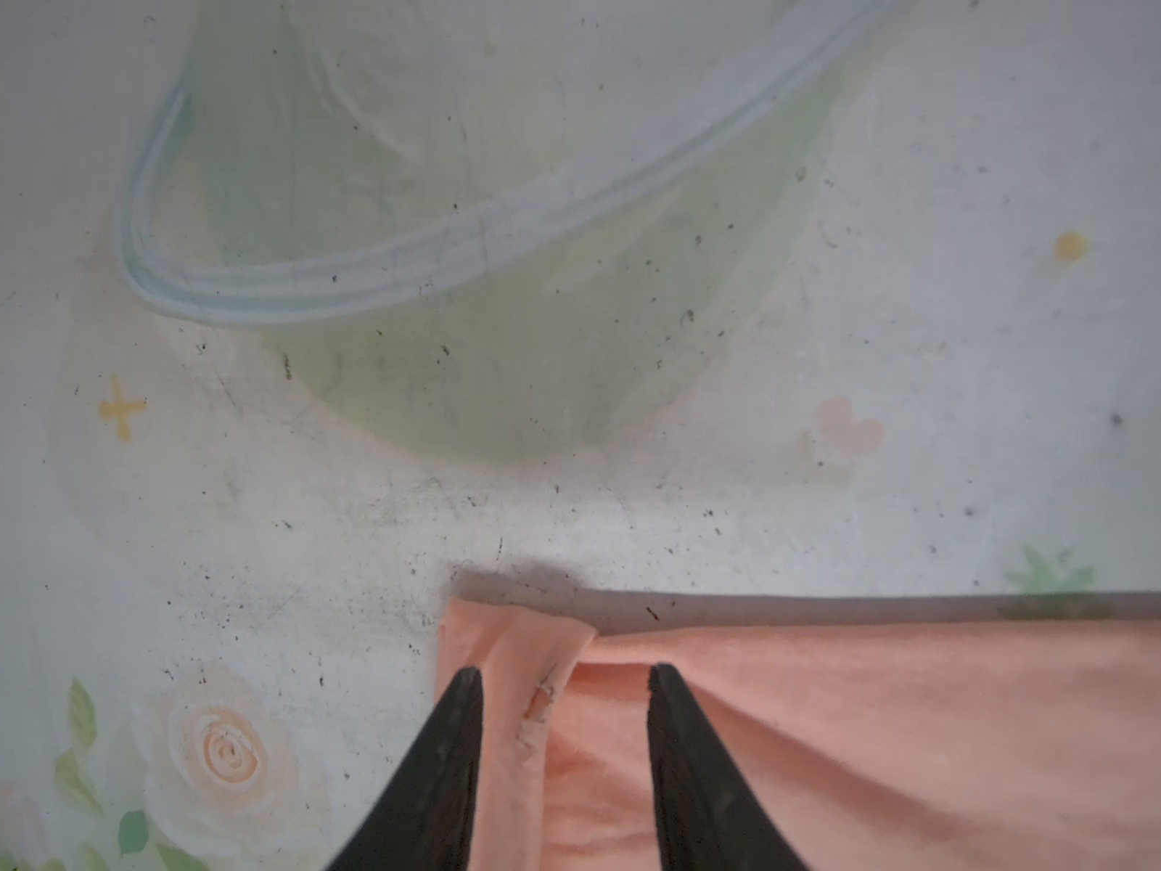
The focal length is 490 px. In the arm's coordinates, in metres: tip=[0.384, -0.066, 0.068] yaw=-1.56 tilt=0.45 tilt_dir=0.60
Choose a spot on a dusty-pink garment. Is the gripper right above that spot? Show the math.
Dusty-pink garment: pixel (969, 745)
Where the gripper would land: (611, 583)
Gap right in the image ≈ 0.096 m
Gap up in the image ≈ -0.033 m
Image right, in the arm's axes = (cos(yaw), sin(yaw)) = (cos(-1.56), sin(-1.56)) = (0.011, -1.000)
Image up, in the arm's axes = (-sin(yaw), cos(yaw)) = (1.000, 0.011)
Move = gap right · image right + gap up · image up = 0.096 · (0.011, -1.000) + (-0.033) · (1.000, 0.011) = (-0.032, -0.096) m
Target = tip + move = (0.384, -0.066) + (-0.032, -0.096) = (0.352, -0.162) m
Distance to move = √((-0.032)² + (-0.096)²) = 0.101 m
Lined up (within 0.02 m)? 0.101 ≥ 0.02, so no
